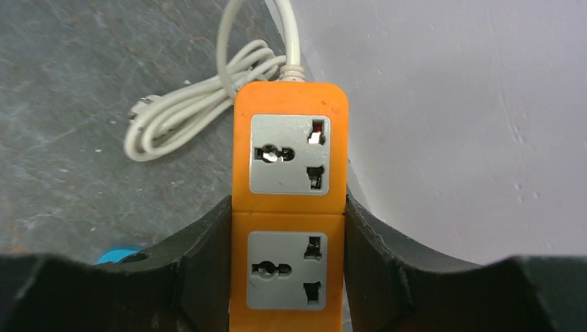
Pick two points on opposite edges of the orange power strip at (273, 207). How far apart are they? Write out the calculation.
True size ≈ 4.7 cm
Edges: (232, 206), (344, 209)
Apparent size = √((344 - 232)² + (209 - 206)²) = 112 px
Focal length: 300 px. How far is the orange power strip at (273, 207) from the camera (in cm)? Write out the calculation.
Depth = focal length · true size / apparent size = 300 · 4.7 / 112 = 12.6 cm
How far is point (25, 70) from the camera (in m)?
0.217
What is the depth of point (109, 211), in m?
0.243
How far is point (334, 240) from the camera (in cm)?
12.4
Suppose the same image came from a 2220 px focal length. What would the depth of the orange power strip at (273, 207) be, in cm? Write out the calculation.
Depth = focal length · true size / apparent size = 2220 · 4.7 / 112 = 93.2 cm
